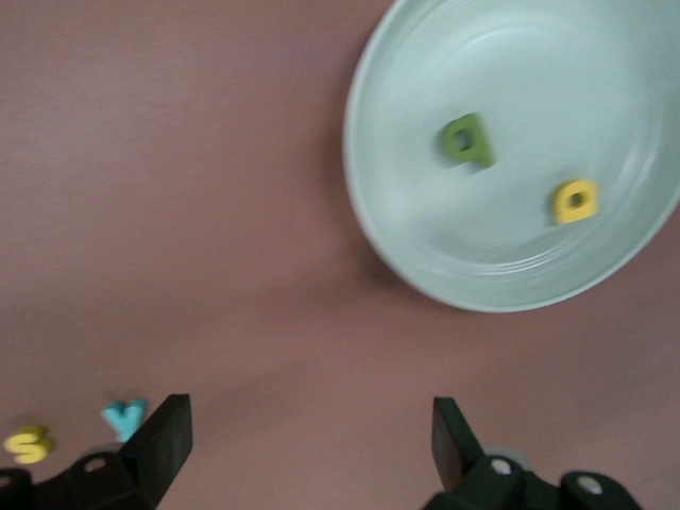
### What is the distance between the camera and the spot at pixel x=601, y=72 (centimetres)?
22.9 cm.

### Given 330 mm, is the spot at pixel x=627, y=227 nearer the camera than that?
Yep.

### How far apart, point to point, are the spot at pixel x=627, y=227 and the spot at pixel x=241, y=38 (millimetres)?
250 mm.

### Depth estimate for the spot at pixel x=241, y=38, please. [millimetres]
213 mm.

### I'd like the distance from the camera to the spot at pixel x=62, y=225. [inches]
9.3 in.

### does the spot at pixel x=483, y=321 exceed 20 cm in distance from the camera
Yep.

